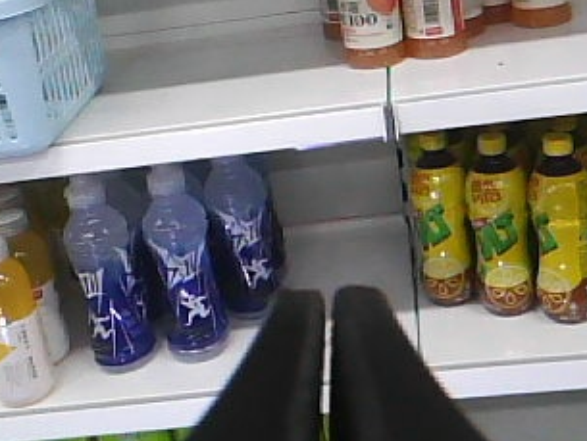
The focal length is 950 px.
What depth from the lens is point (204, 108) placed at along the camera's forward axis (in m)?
0.948

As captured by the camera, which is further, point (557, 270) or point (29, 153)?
point (557, 270)

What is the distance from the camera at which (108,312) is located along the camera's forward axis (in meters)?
1.071

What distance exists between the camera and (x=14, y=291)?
1026 millimetres

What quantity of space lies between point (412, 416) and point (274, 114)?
81.8 centimetres

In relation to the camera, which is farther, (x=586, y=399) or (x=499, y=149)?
(x=586, y=399)

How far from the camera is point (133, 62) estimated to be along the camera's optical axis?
114.6cm

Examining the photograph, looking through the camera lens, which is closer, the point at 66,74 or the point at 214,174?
the point at 66,74

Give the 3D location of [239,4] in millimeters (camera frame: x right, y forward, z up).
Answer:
(-69, 1195, 274)

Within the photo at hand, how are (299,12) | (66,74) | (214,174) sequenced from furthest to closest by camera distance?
(299,12) → (214,174) → (66,74)

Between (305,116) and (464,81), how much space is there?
15.5 cm

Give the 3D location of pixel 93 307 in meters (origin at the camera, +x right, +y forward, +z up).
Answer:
(-0.219, 1.069, -0.094)

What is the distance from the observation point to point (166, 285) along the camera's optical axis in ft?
3.473

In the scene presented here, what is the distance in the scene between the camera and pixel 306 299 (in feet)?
0.380

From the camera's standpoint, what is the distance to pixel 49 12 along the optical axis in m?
0.901

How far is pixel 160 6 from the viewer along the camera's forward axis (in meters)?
1.208

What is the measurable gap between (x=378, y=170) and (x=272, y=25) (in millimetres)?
249

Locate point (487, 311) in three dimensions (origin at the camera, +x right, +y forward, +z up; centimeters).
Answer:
(21.7, 107.4, -10.1)

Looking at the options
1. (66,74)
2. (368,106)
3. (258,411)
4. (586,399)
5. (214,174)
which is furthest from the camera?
(586,399)

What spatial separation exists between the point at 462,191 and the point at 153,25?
462 millimetres

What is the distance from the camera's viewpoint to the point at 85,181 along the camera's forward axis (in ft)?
3.390

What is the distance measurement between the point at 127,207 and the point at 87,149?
166 mm

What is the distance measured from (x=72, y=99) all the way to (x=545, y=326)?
21.61 inches
